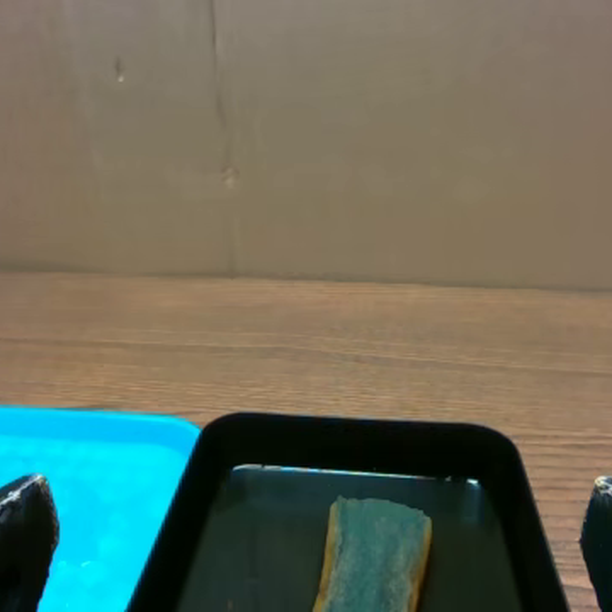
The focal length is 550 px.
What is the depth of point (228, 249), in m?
0.65
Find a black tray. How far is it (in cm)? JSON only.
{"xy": [274, 466], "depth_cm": 35.9}
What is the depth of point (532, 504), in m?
0.28
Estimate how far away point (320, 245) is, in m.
0.63
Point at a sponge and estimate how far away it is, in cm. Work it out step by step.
Pixel: (379, 529)
Edges: (324, 551), (423, 568)
Apparent span = √((423 - 324)² + (568 - 551)²) = 100 px
True span ≈ 4.9 cm
Distance from the camera = focal length · true span / apparent span = 550 · 4.9 / 100 = 26.9 cm
